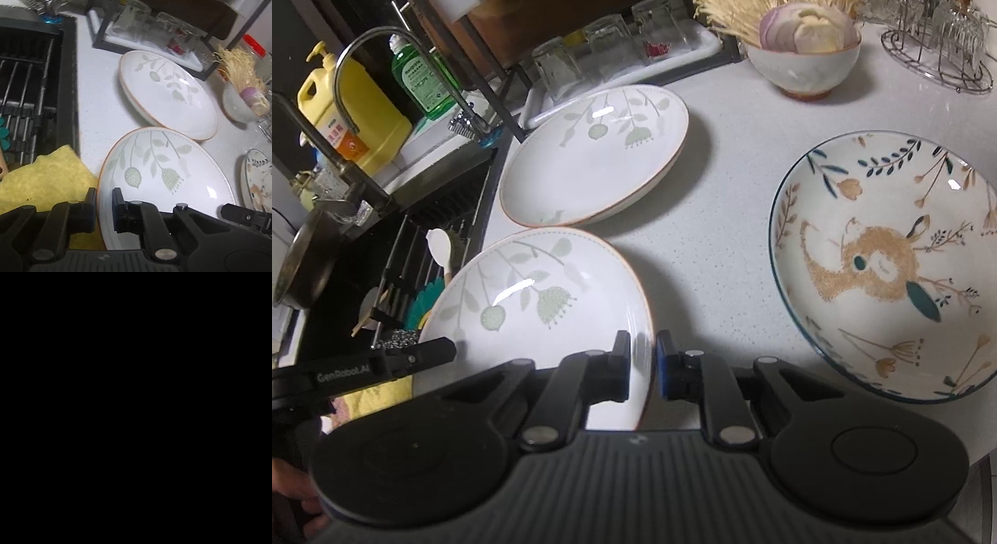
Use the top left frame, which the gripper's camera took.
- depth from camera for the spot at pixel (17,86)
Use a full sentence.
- The image puts the spot at pixel (17,86) at a depth of 12.5 in.
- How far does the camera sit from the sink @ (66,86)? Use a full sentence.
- The depth of the sink @ (66,86) is 10.3 in.
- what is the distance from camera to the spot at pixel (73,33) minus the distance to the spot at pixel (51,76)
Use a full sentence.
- The spot at pixel (73,33) sits deeper in the scene than the spot at pixel (51,76), by 3.0 in.
